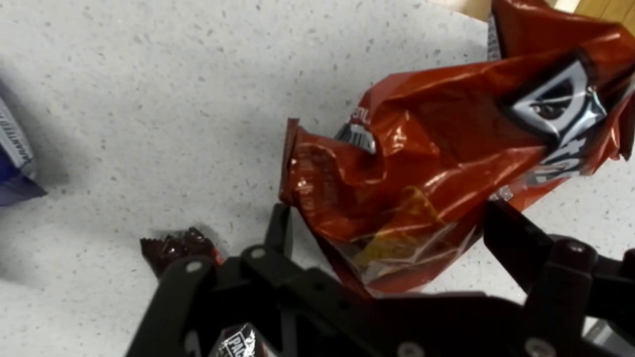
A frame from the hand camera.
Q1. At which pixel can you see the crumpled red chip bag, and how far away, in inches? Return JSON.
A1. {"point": [436, 148], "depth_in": 5.1}

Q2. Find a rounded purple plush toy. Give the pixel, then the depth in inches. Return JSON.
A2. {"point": null, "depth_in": null}

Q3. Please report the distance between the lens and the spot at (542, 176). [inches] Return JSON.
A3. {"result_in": 5.4}

